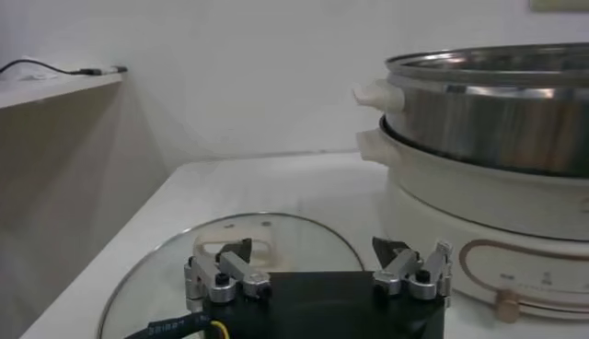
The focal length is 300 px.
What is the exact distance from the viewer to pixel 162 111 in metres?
0.674

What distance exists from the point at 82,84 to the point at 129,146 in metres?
0.205

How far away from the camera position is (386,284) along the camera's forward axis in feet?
0.498

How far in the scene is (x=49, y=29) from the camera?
0.613 metres

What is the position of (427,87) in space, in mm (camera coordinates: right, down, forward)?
(112, -73, 259)

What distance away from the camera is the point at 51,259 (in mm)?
842

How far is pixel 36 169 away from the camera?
2.398ft

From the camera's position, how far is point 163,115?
677mm

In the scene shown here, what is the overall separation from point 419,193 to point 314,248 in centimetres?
15.1

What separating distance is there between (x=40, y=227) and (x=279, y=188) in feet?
2.313

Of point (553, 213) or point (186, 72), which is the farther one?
point (186, 72)

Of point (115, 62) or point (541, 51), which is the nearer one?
point (541, 51)

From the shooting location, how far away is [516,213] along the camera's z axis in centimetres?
24.3

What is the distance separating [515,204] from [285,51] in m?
0.509

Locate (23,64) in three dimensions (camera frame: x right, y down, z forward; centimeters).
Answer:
(-58.4, -22.8, 63.9)

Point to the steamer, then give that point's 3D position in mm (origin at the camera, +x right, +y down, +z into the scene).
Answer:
(497, 101), at (146, -51, 218)

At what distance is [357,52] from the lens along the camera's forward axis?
2.025ft

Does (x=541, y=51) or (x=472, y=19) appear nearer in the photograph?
(x=541, y=51)

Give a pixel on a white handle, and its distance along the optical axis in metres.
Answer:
(261, 246), 0.315 metres
